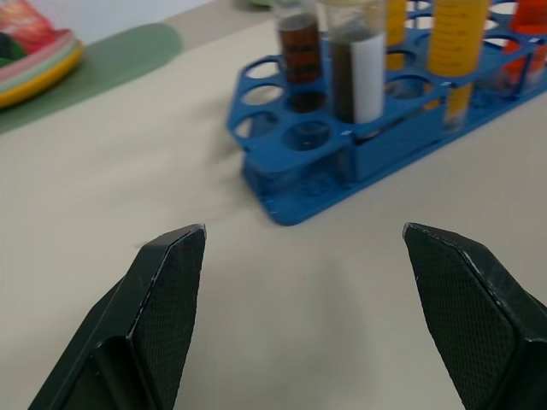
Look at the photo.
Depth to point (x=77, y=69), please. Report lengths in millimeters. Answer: 488mm
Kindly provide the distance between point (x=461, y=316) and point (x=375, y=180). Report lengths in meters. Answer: 0.149m
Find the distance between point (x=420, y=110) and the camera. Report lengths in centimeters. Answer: 20.4cm
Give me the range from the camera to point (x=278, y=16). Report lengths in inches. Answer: 8.3in
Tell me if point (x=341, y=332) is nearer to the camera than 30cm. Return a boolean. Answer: true
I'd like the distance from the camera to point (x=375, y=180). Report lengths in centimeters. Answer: 21.3cm
